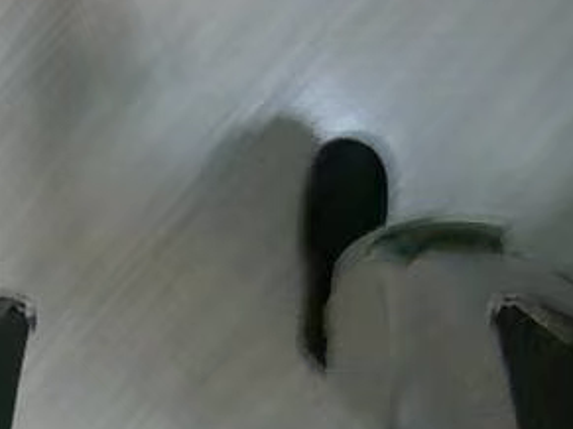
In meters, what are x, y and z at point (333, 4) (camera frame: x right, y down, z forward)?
(0.034, -0.154, 0.590)

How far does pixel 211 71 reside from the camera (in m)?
0.610

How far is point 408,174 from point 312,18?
0.136m

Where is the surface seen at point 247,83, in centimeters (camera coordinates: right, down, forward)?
(-3.1, -10.0, 61.1)

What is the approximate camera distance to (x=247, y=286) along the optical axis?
0.640m

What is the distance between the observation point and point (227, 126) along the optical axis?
0.621m

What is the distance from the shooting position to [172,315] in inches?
25.03

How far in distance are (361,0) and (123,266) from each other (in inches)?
10.73

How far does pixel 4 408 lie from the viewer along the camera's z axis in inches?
4.03

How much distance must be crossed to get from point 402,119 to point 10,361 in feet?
1.727

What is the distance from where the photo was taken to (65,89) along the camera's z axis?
0.607m

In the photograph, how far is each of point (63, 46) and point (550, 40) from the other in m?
0.363

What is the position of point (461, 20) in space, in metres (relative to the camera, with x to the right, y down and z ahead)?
(0.127, -0.143, 0.600)

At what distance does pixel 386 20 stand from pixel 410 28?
1.8 centimetres

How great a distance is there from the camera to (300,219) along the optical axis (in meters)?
0.636

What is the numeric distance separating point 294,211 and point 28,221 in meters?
0.212

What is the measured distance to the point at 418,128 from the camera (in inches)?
23.84

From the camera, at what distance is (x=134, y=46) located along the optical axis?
1.978 feet
